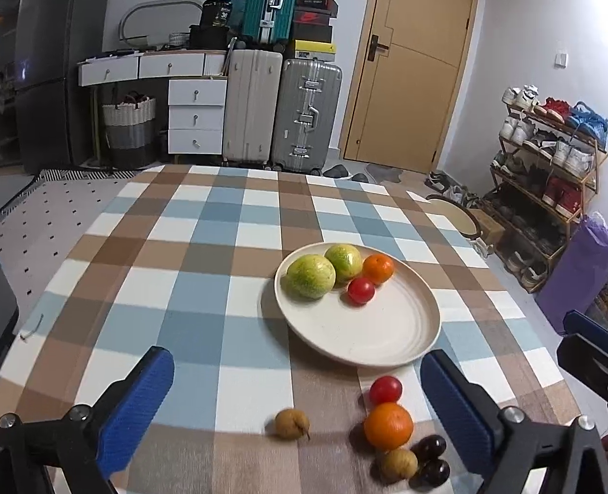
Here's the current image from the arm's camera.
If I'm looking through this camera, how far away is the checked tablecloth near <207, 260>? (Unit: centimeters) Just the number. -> 42
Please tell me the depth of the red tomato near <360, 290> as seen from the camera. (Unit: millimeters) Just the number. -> 381
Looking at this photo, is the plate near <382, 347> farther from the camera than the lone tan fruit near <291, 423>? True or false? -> True
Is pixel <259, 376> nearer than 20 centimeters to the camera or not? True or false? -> False
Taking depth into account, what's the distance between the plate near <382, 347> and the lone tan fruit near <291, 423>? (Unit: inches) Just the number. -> 6
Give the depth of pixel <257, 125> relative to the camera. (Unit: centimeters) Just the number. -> 180
